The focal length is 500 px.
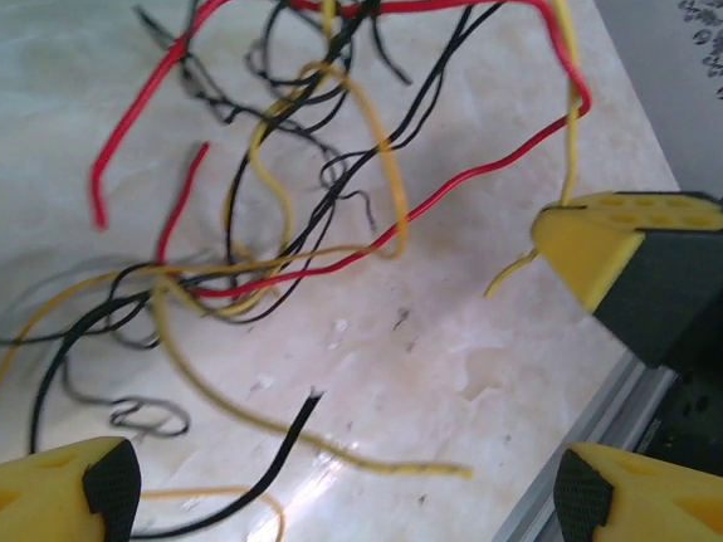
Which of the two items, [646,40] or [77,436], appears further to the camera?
[646,40]

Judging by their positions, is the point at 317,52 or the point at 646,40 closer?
the point at 317,52

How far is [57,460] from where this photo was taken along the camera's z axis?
0.254 feet

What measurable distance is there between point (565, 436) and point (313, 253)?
0.21 metres

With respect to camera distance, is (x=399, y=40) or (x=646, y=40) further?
(x=646, y=40)

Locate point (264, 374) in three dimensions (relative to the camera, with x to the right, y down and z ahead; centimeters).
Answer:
(-4.2, 4.4, 21.1)

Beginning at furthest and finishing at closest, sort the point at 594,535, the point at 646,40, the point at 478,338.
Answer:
the point at 646,40
the point at 478,338
the point at 594,535

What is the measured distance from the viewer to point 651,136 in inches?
19.22

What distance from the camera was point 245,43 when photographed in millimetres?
243

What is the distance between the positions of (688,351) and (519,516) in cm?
14.6

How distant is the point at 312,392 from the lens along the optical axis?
22.2 cm

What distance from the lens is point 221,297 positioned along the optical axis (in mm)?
203

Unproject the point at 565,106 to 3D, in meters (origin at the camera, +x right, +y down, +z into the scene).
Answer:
(0.164, -0.132, 0.406)

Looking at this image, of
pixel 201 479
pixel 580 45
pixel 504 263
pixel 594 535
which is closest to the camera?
pixel 594 535

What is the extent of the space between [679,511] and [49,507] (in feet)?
0.28

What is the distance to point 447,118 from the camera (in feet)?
1.04

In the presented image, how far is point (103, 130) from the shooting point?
194mm

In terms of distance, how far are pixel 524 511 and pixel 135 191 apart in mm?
265

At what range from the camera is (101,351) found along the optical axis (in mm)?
177

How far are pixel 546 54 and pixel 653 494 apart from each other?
408 millimetres

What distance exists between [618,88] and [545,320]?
269 millimetres

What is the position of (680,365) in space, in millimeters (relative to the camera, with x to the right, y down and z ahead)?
(122, 36, 190)

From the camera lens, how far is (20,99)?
0.18 m
